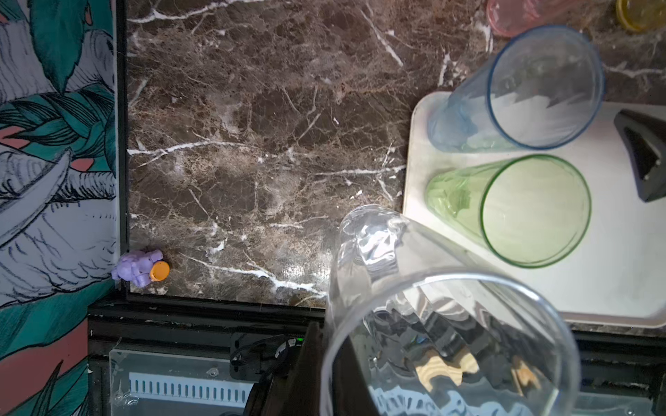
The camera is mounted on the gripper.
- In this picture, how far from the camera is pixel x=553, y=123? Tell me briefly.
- Close to 8 in.
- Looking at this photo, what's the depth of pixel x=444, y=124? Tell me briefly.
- Looks like 10 in.
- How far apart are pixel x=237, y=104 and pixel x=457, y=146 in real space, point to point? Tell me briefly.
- Straight line: 11 in.
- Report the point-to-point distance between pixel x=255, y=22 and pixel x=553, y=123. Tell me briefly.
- I get 14 in.
